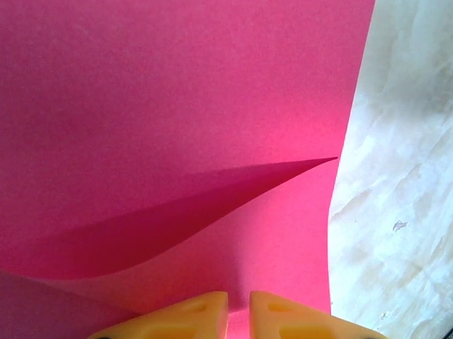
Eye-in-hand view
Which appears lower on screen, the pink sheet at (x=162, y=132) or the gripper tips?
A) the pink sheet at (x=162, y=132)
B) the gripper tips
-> B
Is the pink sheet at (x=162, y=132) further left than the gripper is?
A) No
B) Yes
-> B
